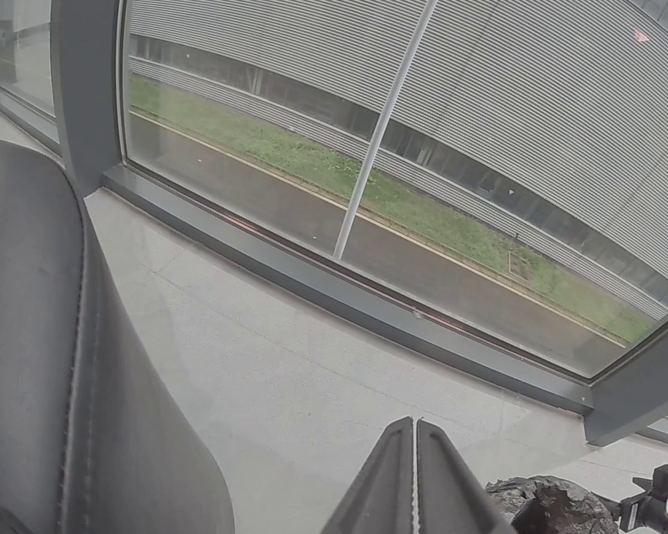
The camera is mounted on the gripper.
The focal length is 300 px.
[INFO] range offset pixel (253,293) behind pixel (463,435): 14.9 centimetres
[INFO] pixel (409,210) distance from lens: 53.0 centimetres
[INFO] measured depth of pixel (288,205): 64.0 centimetres
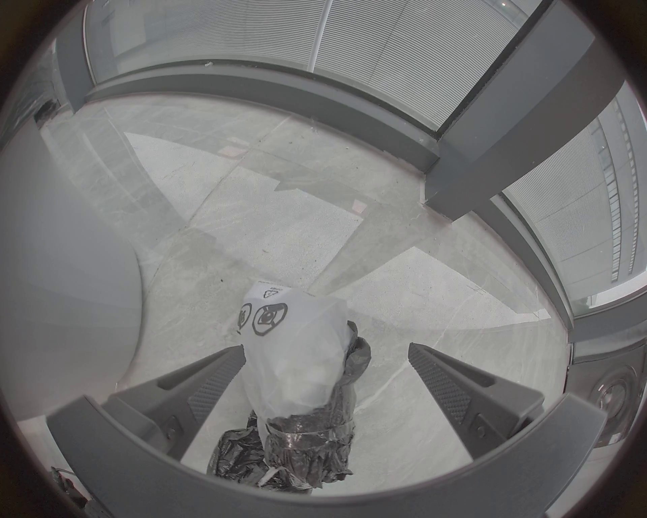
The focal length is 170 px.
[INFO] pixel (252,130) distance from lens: 22.8 centimetres
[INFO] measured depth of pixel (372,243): 20.4 centimetres
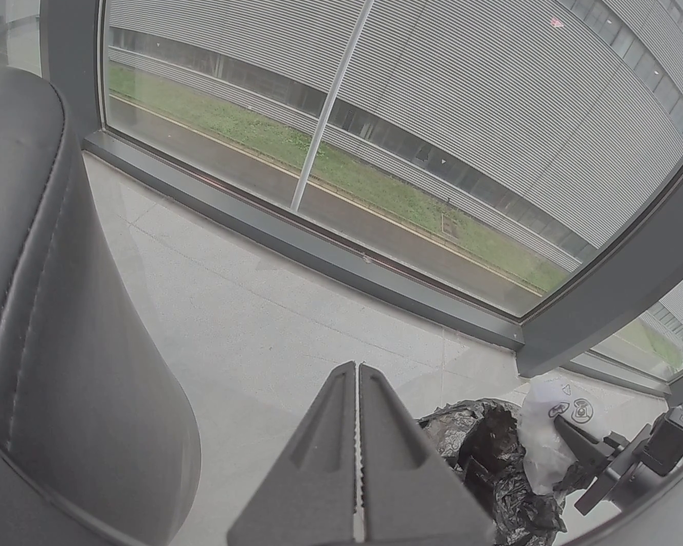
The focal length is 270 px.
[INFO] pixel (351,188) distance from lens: 54.9 centimetres
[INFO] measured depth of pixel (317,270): 62.4 centimetres
